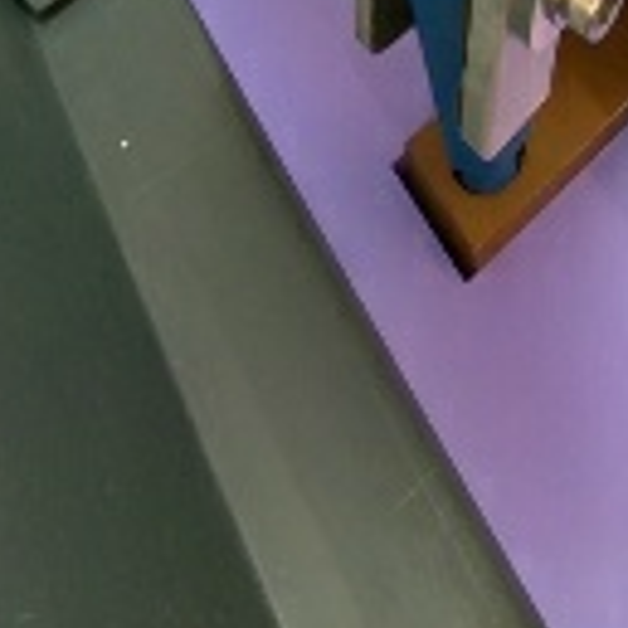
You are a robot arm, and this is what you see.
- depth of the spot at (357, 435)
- Roughly 9.5 inches.
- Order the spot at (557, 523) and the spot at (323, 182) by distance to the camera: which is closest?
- Should be the spot at (557, 523).
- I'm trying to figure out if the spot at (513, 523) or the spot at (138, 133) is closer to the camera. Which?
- The spot at (513, 523), it seems.
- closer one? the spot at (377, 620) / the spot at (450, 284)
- The closer one is the spot at (450, 284).
